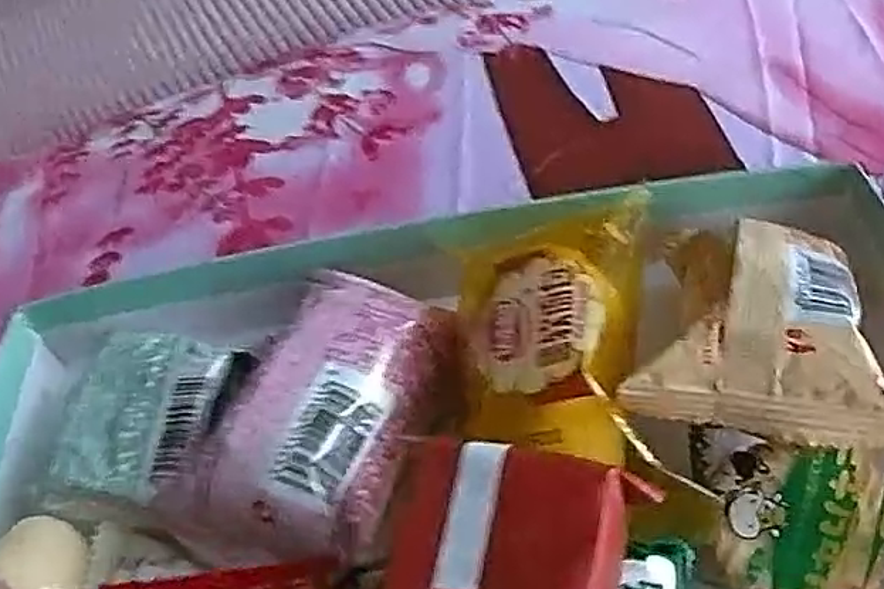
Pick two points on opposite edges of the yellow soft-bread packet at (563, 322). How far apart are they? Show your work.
True size ≈ 4.6 cm
Edge pixels: (460, 314), (635, 329)
Size in the image = sqrt((635 - 460)^2 + (329 - 314)^2) = 176 px
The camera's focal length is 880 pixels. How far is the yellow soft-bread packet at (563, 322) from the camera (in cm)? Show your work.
Distance = focal length * true size / size in the image = 880 * 4.6 / 176 = 23.0 cm
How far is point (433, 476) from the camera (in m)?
0.174
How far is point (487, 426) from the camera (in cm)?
20.7
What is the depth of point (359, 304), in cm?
24.7
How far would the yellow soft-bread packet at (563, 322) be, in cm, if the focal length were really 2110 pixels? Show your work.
Distance = focal length * true size / size in the image = 2110 * 4.6 / 176 = 55.1 cm
